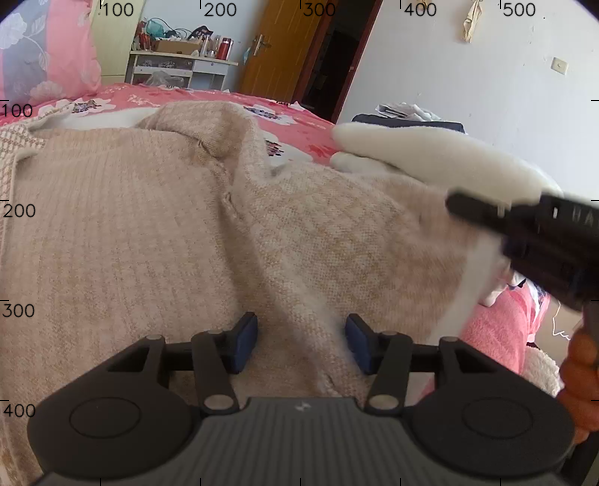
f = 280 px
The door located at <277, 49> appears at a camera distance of 193.7 cm.
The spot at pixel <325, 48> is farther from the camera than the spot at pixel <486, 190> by 225.4 cm.
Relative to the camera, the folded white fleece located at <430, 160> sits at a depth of 25.8 cm.
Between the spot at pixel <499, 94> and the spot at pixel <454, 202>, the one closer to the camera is the spot at pixel <454, 202>.
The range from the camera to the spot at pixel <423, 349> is 9.2 cm.
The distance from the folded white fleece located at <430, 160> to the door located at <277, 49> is 241.6 cm.
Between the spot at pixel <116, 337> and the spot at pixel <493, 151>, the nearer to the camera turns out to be the spot at pixel <116, 337>.
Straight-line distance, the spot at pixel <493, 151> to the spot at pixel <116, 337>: 32.7 cm.
